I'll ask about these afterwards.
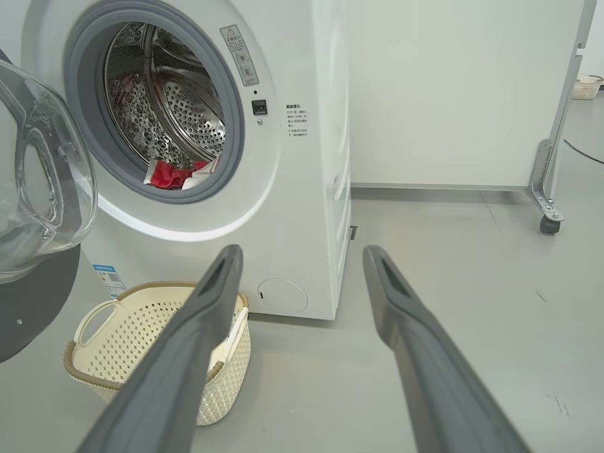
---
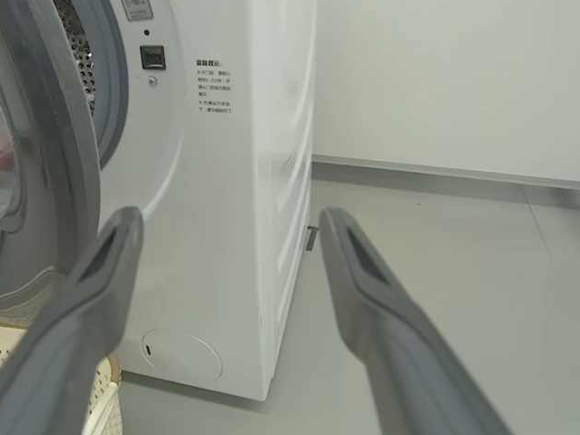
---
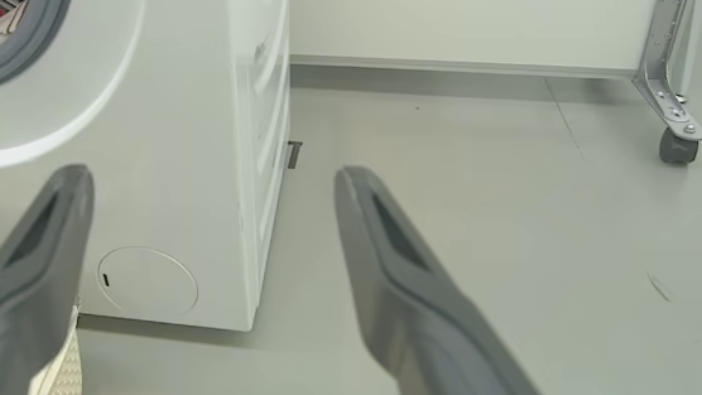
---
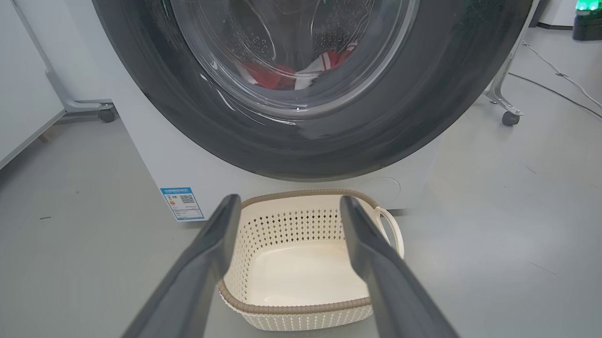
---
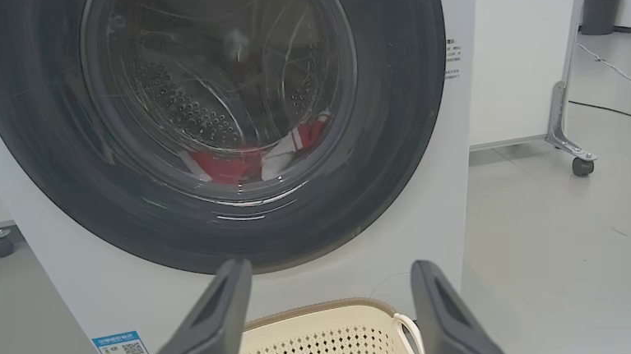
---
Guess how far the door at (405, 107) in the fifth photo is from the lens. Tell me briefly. Maybe 0.457 m.
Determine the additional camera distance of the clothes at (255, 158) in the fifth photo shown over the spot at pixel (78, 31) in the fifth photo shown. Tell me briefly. Around 0.114 m deeper.
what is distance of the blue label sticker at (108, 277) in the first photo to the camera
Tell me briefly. Looks like 0.731 m.
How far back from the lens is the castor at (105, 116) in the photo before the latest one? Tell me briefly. Roughly 1.051 m from the viewpoint.
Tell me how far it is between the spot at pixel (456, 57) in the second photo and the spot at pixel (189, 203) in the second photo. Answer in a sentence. My estimate is 0.667 m.
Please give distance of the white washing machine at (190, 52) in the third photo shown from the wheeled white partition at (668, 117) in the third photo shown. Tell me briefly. roughly 0.829 m
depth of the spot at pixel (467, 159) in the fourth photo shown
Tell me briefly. Close to 0.812 m.
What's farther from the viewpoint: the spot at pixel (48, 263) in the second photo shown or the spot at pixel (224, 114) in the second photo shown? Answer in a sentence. The spot at pixel (224, 114) in the second photo shown lies farther out.
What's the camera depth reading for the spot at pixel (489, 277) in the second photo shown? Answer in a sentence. It's roughly 0.880 m from the lens.
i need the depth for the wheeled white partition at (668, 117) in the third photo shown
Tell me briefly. Depth: 1.070 m.
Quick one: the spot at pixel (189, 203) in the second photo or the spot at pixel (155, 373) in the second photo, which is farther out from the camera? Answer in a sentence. My answer is the spot at pixel (155, 373) in the second photo.
